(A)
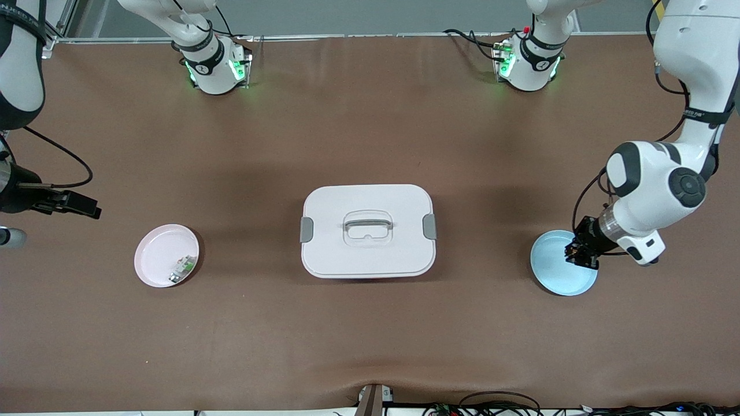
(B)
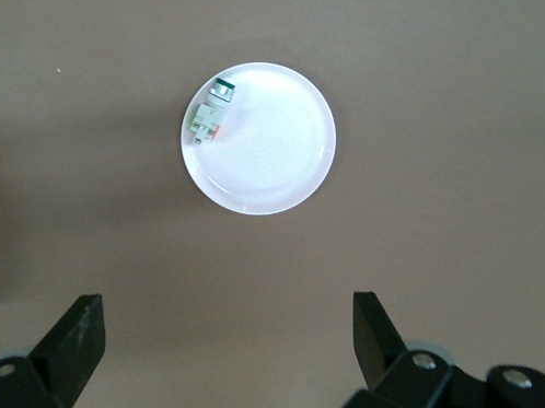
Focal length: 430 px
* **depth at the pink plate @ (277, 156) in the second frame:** 53 centimeters
